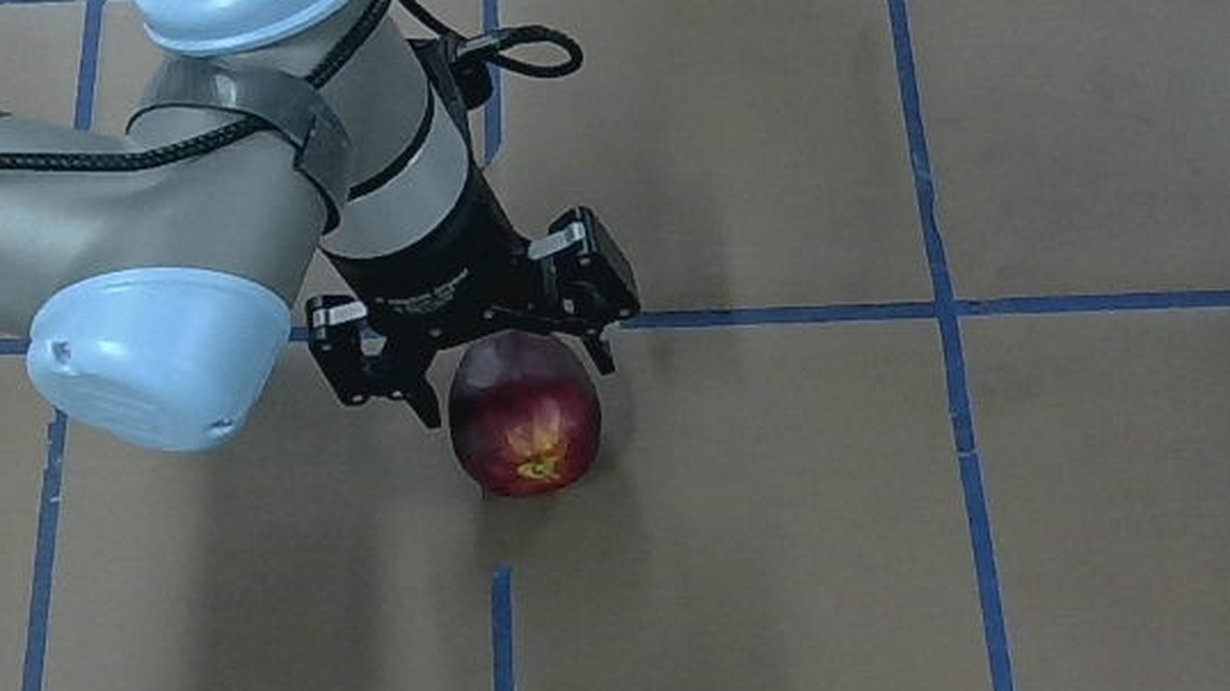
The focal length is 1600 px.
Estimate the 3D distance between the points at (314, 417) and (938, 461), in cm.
33.2
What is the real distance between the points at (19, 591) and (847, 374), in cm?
45.4
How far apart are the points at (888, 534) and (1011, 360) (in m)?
0.122
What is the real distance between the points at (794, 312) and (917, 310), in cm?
6.7
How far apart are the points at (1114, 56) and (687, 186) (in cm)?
26.7
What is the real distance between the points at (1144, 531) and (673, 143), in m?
0.330
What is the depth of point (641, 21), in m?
0.957
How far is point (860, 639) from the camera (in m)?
0.803
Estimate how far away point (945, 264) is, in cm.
88.5
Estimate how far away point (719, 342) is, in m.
0.870
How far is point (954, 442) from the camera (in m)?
0.840
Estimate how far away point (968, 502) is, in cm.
83.0
